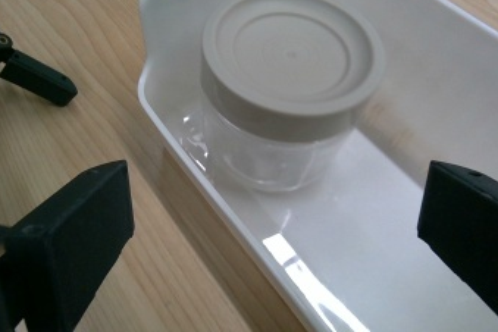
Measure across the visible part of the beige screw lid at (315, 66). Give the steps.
True size ≈ 7.4 cm
Edges: (203, 66), (384, 66)
Apparent size = 384 - 203 = 181 px
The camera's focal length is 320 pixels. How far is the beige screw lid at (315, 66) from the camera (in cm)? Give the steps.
Distance from the camera = focal length · true size / apparent size = 320 · 7.4 / 181 = 13.1 cm
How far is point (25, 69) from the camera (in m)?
0.189
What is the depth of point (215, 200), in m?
0.141
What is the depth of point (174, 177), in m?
0.200
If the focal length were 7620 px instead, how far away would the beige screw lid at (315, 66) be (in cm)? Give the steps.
Distance from the camera = focal length · true size / apparent size = 7620 · 7.4 / 181 = 311.5 cm
